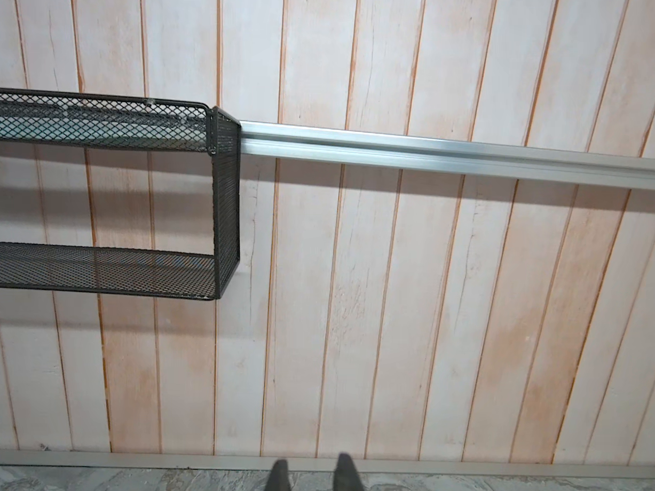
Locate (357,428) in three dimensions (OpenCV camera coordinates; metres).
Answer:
(0.039, 0.230, 0.468)

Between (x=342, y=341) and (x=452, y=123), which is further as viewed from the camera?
(x=342, y=341)

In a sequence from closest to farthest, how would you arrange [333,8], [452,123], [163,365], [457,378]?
1. [333,8]
2. [452,123]
3. [163,365]
4. [457,378]

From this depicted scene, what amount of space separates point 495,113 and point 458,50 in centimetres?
7.3

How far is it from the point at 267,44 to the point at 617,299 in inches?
19.63

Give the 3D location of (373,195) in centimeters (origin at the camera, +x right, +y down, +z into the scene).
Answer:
(5.1, -5.2, 41.2)

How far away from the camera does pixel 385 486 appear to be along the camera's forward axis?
419 millimetres

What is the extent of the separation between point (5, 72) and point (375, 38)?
36.9 centimetres

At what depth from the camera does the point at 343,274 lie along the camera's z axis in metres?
0.43

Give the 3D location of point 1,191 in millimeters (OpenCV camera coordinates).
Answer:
(-354, -55, 377)

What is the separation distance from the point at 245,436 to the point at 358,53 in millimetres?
450

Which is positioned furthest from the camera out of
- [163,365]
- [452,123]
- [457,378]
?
[457,378]

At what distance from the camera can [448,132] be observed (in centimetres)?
40.0

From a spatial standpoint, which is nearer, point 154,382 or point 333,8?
point 333,8

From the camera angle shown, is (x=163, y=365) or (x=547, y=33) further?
(x=163, y=365)

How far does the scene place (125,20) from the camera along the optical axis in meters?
0.35

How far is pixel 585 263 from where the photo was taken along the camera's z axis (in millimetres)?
447

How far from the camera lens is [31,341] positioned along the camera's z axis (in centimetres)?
41.3

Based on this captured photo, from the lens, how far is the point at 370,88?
38.5cm

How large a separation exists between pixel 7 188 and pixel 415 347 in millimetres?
497

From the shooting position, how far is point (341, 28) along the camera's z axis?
0.37m

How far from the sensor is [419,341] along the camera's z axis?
45.0cm

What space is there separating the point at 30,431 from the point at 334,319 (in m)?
0.42
